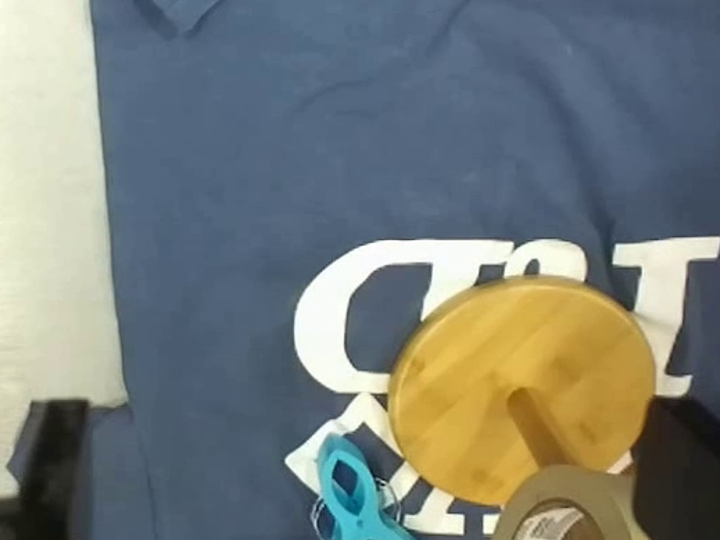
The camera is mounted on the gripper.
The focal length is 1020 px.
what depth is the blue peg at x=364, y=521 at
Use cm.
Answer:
It's about 67.8 centimeters away.
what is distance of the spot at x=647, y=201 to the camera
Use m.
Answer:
It's about 0.633 meters away.
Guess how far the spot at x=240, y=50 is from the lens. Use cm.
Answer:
Around 56.3 centimeters.
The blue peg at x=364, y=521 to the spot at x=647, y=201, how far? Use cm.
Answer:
26.3 centimeters
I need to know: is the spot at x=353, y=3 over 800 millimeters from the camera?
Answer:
No.
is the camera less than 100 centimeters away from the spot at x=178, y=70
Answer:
Yes.
